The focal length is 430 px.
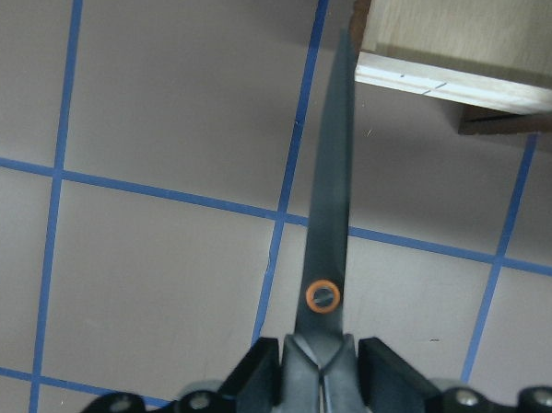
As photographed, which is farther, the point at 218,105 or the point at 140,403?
the point at 218,105

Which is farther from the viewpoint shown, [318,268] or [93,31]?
[93,31]

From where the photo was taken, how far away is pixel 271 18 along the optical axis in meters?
0.421

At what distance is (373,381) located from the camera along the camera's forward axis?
126mm

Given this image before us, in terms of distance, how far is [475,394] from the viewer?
9.5cm

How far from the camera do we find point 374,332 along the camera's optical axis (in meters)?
0.473

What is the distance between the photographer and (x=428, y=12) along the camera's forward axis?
10.64 inches

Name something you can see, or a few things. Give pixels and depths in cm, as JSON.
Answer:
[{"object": "blades", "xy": [333, 212], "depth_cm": 13.7}]

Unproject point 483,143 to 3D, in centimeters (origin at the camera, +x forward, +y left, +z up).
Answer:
(43.4, -21.4, 6.6)

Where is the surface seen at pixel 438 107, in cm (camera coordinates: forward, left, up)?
(42.9, -16.5, 10.1)

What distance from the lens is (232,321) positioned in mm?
477

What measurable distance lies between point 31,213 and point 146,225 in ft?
0.407

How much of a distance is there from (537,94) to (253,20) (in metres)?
0.272

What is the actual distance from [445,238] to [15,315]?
48.4 cm

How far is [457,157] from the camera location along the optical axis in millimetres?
437

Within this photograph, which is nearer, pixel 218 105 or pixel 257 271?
pixel 218 105

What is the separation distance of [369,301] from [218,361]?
182 mm

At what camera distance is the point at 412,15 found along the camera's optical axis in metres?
0.270
